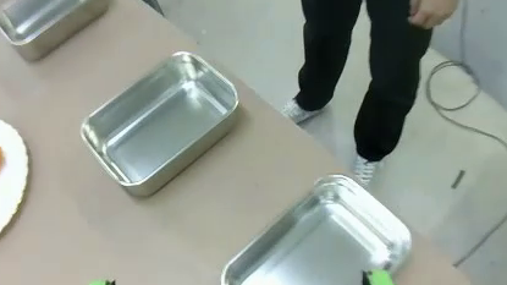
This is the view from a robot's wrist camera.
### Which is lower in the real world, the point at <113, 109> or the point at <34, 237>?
point at <34, 237>

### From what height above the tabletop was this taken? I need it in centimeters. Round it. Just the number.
49

